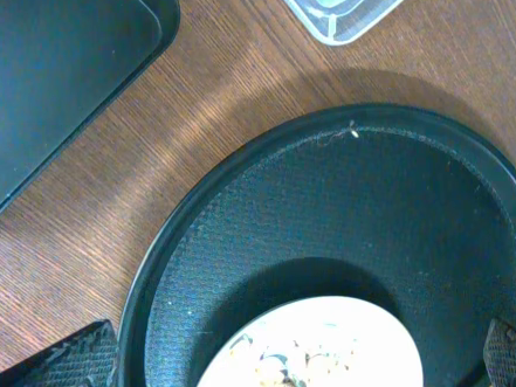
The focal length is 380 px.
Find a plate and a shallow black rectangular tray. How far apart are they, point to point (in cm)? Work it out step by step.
Plate: at (316, 357), depth ≈ 28.8 cm
Shallow black rectangular tray: at (25, 89), depth ≈ 20.9 cm
Gap in the image plane ≈ 24.4 cm
Depth gap = 28.8 − 20.9 = 7.9 cm
Distance = √(gap in the image plane² + depth gap²) = √(24.4² + 7.9²) = 25.6 cm
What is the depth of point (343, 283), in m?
0.296
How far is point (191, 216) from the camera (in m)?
0.248
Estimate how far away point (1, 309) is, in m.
0.226
